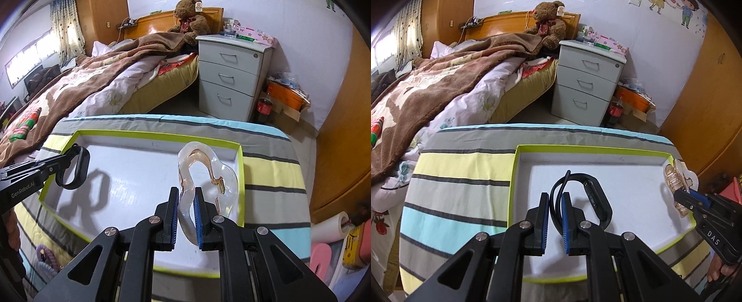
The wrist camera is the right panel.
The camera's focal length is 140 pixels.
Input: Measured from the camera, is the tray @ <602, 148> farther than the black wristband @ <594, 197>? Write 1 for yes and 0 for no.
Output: 1
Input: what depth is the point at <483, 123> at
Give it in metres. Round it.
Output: Maybe 0.42m.
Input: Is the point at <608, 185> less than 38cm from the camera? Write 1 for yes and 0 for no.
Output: 1
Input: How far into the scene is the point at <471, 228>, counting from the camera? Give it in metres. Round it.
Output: 0.13m from the camera.
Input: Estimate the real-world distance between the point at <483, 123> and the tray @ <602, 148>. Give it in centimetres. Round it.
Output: Roughly 40cm in a straight line.
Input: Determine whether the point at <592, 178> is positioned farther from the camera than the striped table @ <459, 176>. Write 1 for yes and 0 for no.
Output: 0
